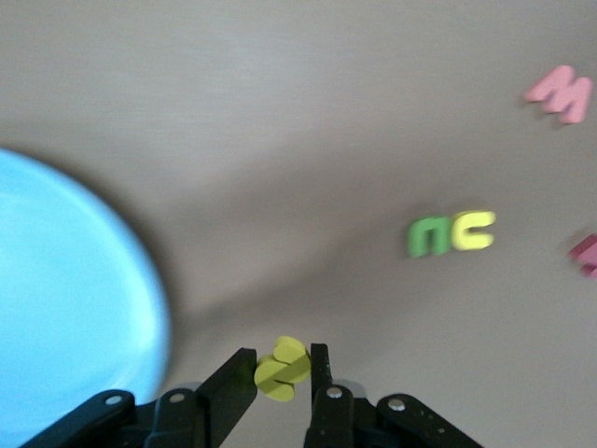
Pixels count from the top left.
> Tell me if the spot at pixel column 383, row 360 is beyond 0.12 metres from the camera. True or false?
True.
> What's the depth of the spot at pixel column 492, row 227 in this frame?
0.231 metres.
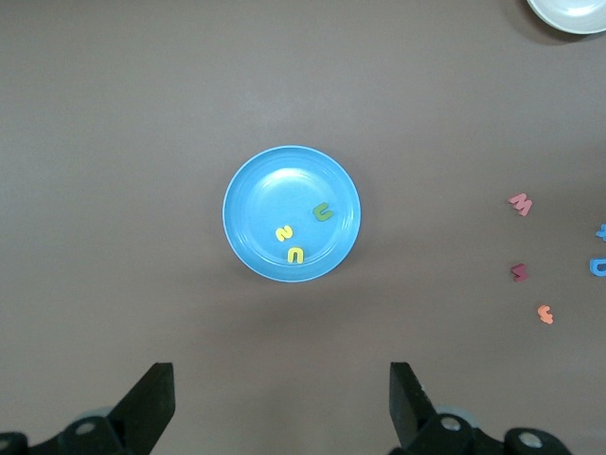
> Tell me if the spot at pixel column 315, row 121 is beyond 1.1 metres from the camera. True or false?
False.
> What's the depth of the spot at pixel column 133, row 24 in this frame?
0.504 metres.
